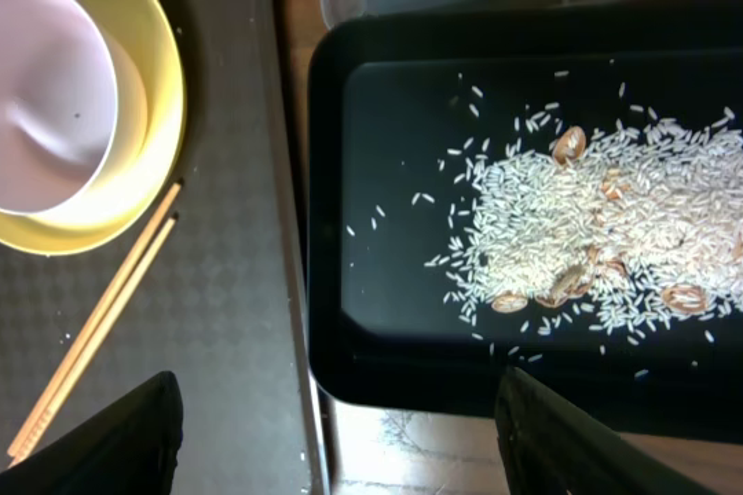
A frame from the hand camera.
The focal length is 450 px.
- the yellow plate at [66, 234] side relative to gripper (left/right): left
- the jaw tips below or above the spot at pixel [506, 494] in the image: above
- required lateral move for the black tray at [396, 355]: right
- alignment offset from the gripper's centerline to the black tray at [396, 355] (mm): right: 38, then down: 95
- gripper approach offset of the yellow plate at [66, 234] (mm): 186
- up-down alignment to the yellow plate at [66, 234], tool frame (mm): down: 39
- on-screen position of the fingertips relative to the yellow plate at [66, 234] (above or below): below
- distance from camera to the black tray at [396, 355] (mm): 259
